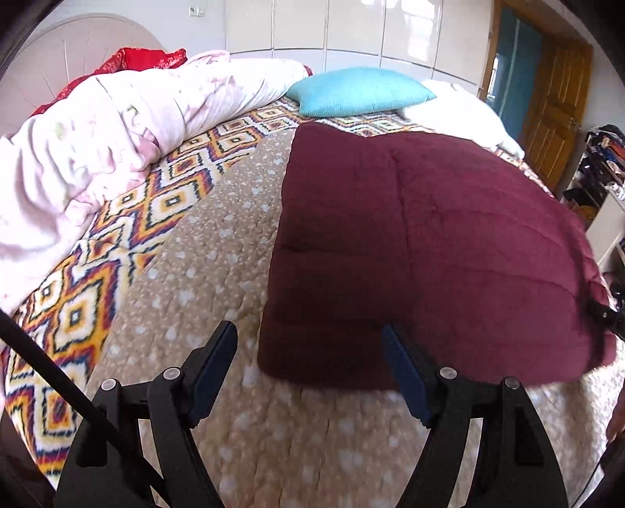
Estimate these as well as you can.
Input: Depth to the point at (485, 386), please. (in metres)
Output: 0.062 meters
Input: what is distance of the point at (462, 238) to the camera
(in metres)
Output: 0.166 meters
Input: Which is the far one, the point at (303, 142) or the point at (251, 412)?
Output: The point at (303, 142)
